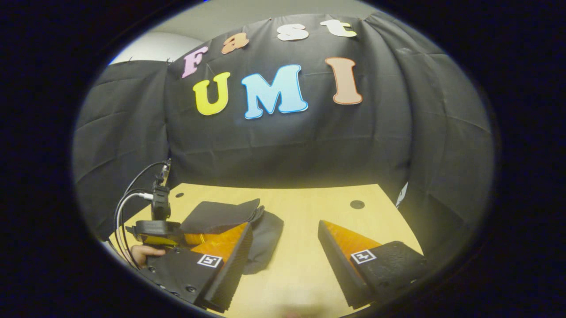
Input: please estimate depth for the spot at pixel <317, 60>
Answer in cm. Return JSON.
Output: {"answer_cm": 53.2}
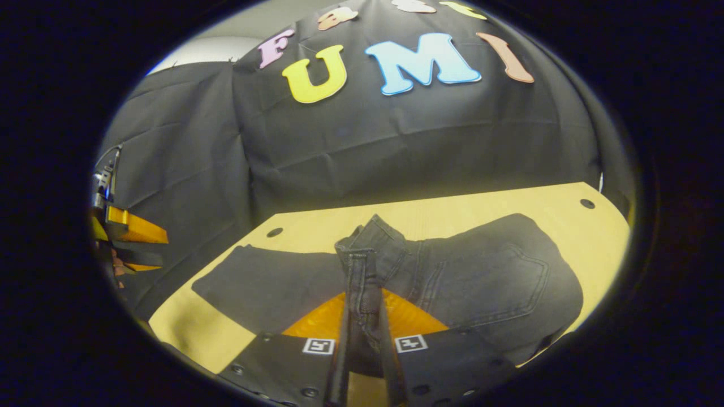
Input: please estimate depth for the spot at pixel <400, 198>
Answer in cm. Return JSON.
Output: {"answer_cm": 62.4}
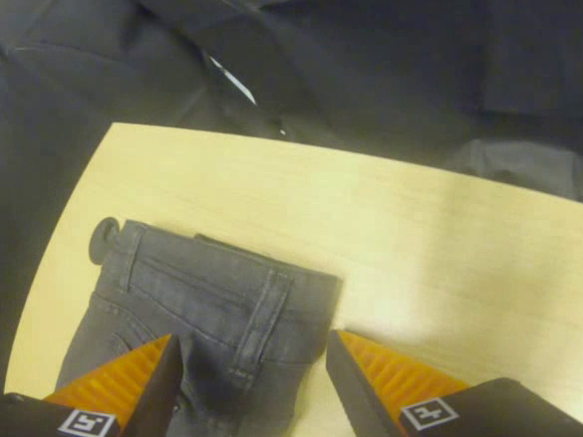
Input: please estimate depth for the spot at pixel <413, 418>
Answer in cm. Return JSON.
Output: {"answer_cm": 6.7}
